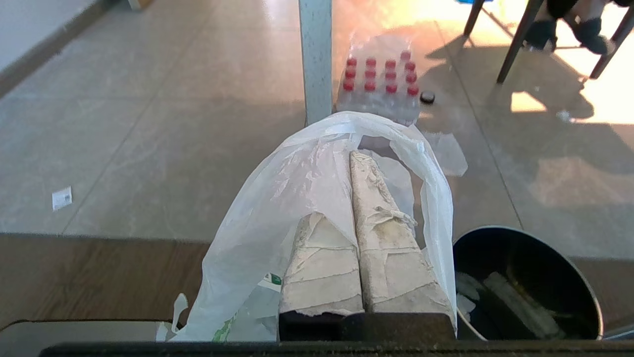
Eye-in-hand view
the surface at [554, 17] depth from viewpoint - 1127 mm
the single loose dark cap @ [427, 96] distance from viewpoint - 1227 mm
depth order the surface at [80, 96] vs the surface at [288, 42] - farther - the surface at [288, 42]
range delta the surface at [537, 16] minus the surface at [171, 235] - 299 mm
